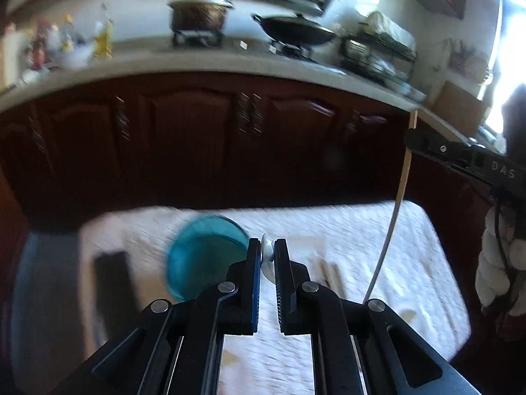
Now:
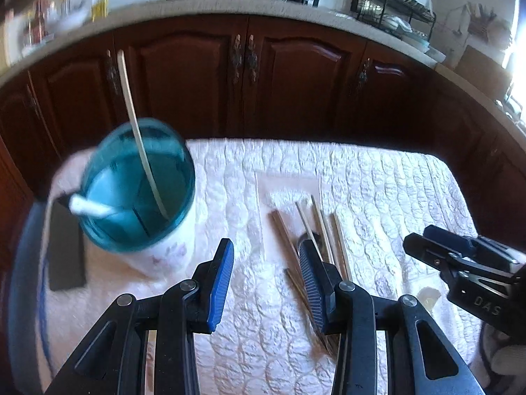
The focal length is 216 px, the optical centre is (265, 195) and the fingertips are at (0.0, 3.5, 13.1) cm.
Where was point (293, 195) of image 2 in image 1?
[303, 250]
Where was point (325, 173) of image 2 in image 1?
[327, 232]
